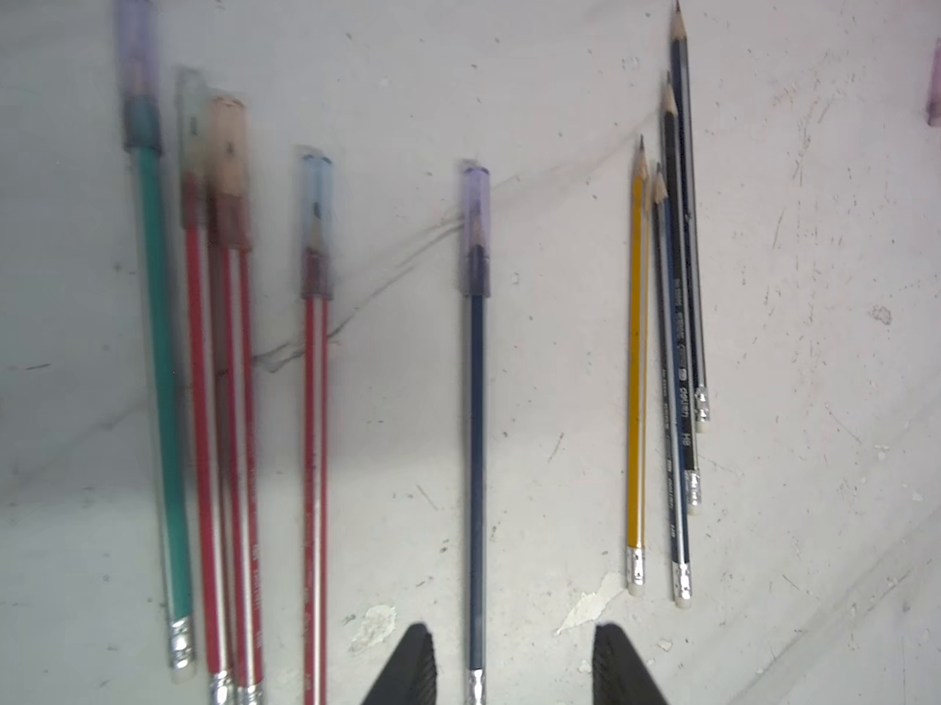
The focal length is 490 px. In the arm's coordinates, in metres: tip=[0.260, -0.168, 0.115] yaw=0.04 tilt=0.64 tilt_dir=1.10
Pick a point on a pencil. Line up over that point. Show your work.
Pencil: pixel (135, 43)
Spot straight below the gripper: (434, 536)
Gap right in the image ≈ -0.100 m
Gap up in the image ≈ 0.156 m
Image right, in the arm's axes = (cos(yaw), sin(yaw)) = (cos(0.04), sin(0.04)) = (0.999, 0.040)
Image up, in the arm's axes = (-sin(yaw), cos(yaw)) = (-0.040, 0.999)
Move = gap right · image right + gap up · image up = -0.100 · (0.999, 0.040) + 0.156 · (-0.040, 0.999) = (-0.106, 0.152) m
New position = tip + move = (0.260, -0.168) + (-0.106, 0.152) = (0.154, -0.016) m
Distance to move = √((-0.106)² + 0.152²) = 0.185 m
Lined up before the move (within 0.02 m)? 0.185 ≥ 0.02, so no
